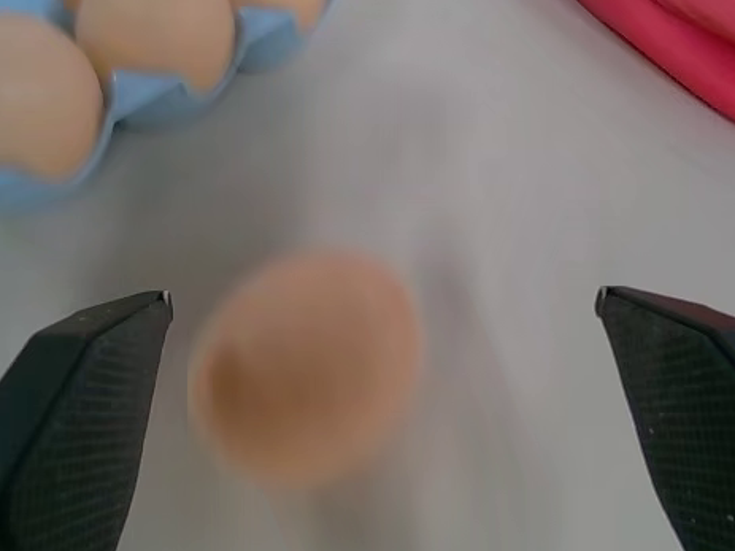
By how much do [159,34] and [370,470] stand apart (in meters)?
0.12

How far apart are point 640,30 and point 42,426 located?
28.0 cm

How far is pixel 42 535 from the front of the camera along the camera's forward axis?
0.199 feet

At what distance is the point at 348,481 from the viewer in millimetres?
134

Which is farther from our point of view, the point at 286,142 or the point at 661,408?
the point at 286,142

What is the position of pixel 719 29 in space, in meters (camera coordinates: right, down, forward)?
(0.141, -0.099, 0.249)

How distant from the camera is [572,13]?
0.29 metres

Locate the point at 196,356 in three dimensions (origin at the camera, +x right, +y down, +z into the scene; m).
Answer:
(-0.038, 0.018, 0.138)

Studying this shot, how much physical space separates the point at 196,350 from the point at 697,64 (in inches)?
9.13

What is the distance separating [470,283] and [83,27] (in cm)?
12.2

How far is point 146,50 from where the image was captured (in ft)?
0.52

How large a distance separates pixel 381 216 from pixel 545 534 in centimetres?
9.3

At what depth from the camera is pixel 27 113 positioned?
0.14 metres

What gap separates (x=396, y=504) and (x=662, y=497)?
2.44 inches

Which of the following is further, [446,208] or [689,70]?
[689,70]

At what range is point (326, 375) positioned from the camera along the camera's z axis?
0.470ft

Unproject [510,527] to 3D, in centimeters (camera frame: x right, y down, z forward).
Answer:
(3.0, 5.3, 13.4)

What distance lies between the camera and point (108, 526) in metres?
0.08

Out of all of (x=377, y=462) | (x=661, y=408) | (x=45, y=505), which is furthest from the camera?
(x=377, y=462)

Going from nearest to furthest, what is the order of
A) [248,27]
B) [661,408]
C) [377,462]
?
[661,408]
[377,462]
[248,27]

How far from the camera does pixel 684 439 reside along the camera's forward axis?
8.0 centimetres

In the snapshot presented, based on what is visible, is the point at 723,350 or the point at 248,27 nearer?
the point at 723,350

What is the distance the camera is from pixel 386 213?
18.4cm
